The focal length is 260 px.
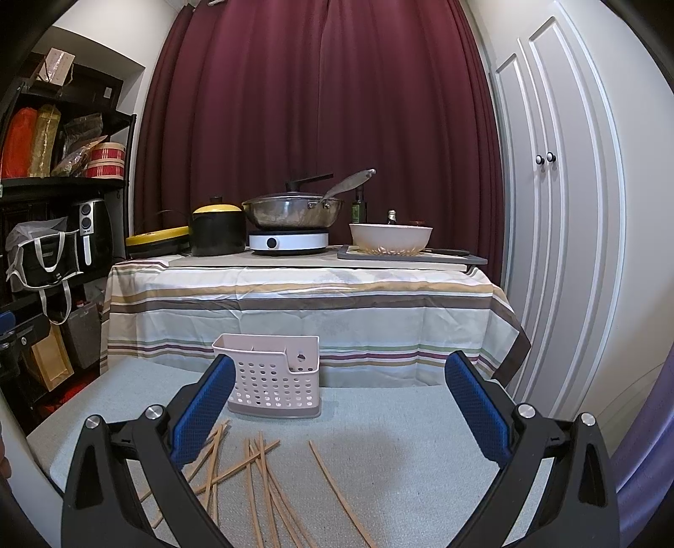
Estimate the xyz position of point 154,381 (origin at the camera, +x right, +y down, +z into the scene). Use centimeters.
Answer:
(-44.4, 23.5, 47.2)

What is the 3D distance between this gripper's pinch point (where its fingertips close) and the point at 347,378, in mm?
528

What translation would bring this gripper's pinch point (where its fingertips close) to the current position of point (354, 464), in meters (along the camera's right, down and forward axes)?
(0.023, 0.237, 0.191)

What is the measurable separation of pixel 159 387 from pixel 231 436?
249mm

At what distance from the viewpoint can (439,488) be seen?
25.7cm

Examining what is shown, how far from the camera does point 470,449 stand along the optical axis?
0.321 m

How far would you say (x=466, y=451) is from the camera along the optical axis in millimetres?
317

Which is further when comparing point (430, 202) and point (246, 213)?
point (430, 202)

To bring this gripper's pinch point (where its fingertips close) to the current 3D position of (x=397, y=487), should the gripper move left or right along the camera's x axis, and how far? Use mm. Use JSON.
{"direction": "right", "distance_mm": 80}

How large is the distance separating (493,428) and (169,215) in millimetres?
1385

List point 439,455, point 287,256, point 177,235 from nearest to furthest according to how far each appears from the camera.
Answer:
point 439,455 → point 287,256 → point 177,235

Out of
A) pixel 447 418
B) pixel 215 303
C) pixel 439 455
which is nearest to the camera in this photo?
pixel 439 455

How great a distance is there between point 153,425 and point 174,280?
702 millimetres

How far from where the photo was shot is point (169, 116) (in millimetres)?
898

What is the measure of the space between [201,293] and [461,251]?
0.759 m

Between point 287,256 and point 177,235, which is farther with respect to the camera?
point 177,235

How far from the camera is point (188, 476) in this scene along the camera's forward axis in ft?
0.839

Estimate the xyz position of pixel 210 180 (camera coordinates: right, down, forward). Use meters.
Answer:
(-0.600, -0.483, 1.028)

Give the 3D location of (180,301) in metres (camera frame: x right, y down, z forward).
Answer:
(-0.438, 0.048, 0.617)

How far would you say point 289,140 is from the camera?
3.309 ft

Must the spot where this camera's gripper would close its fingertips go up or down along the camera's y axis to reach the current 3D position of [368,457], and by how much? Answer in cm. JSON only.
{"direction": "down", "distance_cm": 23.3}

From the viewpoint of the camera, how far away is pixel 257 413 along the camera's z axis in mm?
422

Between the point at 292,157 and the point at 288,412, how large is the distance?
1.009 metres

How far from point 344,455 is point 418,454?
0.118 meters

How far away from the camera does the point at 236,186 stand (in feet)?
3.490

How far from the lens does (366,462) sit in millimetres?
326

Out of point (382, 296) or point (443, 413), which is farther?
point (382, 296)
